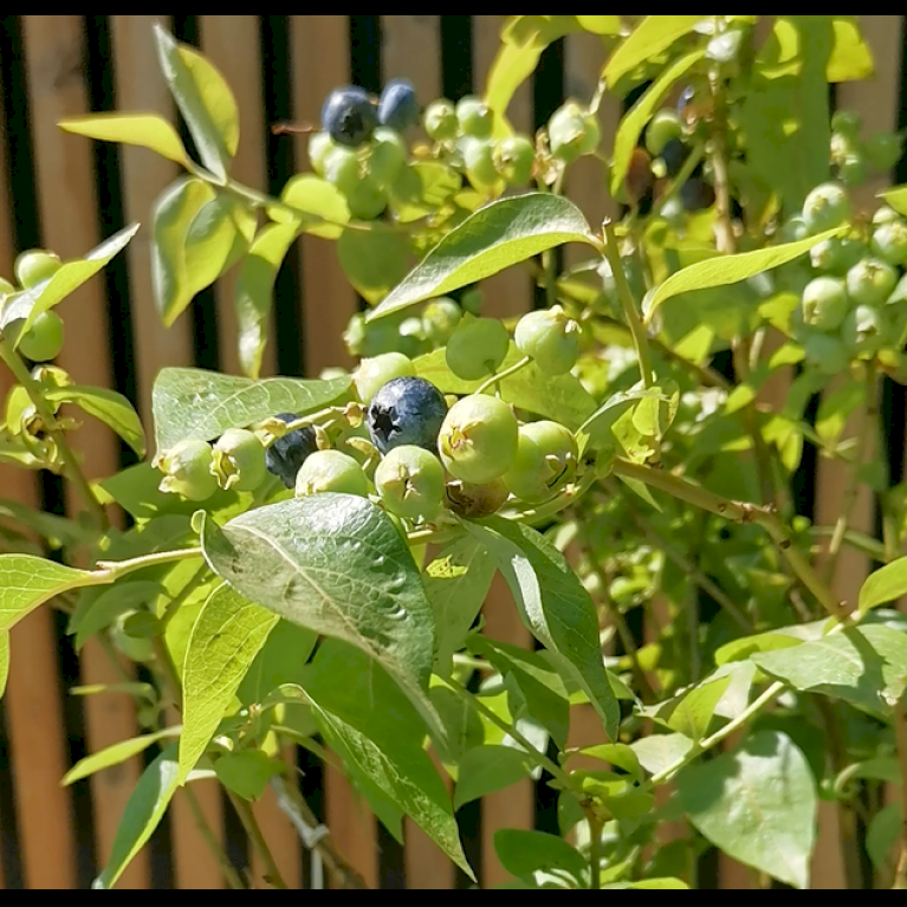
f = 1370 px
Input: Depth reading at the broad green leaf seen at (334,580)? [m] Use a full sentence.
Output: The camera's distance to the broad green leaf seen at (334,580) comes out to 0.185 m.
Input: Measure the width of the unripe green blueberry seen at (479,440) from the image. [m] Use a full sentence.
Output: The unripe green blueberry seen at (479,440) is roughly 0.013 m across.
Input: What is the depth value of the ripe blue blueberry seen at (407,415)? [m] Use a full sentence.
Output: The camera's distance to the ripe blue blueberry seen at (407,415) comes out to 0.220 m.
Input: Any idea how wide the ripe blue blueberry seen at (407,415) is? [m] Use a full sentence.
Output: From the image, the width of the ripe blue blueberry seen at (407,415) is estimated at 0.013 m.
